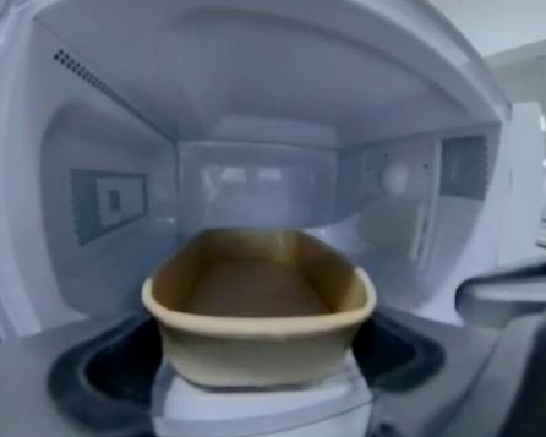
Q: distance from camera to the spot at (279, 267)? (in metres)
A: 0.154 m
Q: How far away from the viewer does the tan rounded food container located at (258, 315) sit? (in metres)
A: 0.114 m
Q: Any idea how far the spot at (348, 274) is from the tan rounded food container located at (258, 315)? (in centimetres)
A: 6.2 cm
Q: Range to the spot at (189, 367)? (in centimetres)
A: 6.2 cm
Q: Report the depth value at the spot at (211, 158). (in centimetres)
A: 30.1 cm
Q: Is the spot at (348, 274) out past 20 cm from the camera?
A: No
